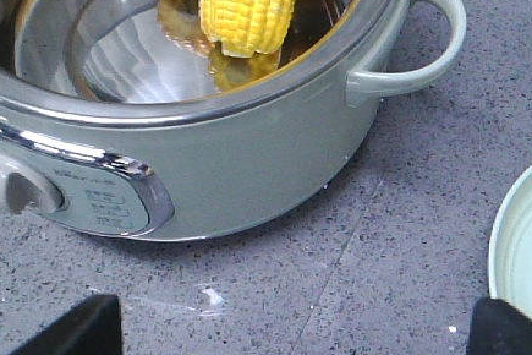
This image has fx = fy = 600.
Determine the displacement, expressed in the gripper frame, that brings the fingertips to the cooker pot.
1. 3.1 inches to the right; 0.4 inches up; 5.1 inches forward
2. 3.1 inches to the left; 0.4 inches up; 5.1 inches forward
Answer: 2
